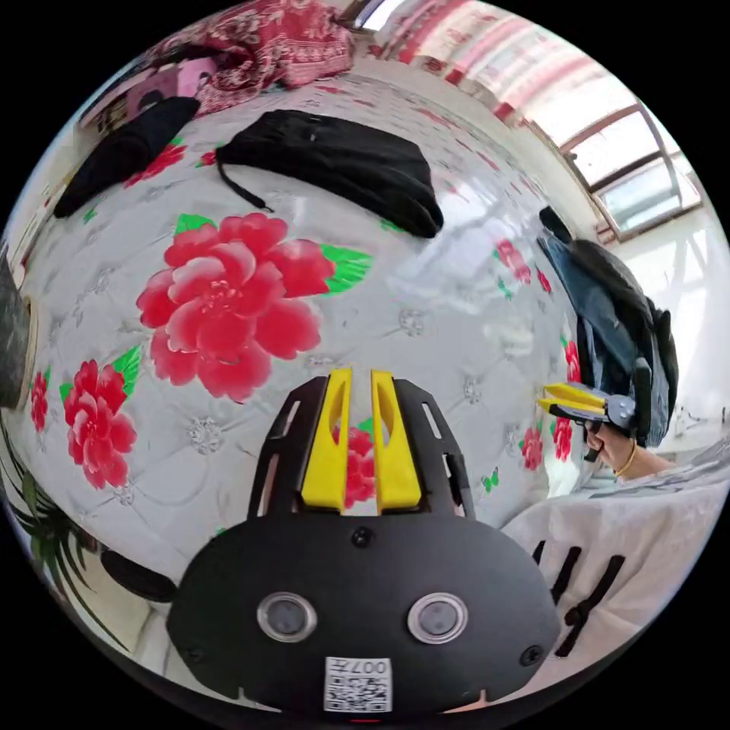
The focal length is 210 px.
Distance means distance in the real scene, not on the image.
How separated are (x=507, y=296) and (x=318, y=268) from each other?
0.33 meters

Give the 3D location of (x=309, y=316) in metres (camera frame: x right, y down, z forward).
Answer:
(-0.055, -0.049, 0.187)

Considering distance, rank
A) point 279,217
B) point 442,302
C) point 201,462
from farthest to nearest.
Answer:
point 442,302 > point 279,217 > point 201,462

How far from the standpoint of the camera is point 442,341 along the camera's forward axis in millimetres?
241

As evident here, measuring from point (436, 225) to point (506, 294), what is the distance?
17.9 cm

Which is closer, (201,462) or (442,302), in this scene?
(201,462)

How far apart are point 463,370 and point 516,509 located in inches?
10.01

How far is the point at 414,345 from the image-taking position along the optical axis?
22.5 centimetres

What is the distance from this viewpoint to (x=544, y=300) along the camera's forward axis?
0.40 m

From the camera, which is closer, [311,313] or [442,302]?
[311,313]

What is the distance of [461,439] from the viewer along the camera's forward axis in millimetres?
229

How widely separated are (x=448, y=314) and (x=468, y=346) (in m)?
0.05

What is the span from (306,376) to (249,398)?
0.171 ft

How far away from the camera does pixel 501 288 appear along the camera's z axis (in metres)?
0.32

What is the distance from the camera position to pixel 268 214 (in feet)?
0.61

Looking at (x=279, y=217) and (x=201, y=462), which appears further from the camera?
(x=279, y=217)

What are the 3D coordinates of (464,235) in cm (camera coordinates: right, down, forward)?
(17.1, -24.1, 31.4)

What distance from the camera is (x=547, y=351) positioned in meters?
0.35

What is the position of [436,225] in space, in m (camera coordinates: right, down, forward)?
(0.098, -0.211, 0.260)

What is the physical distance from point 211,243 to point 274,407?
0.18 m

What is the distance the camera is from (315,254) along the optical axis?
0.20 metres

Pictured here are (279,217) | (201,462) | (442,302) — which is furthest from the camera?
(442,302)

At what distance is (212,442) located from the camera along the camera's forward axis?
0.461ft
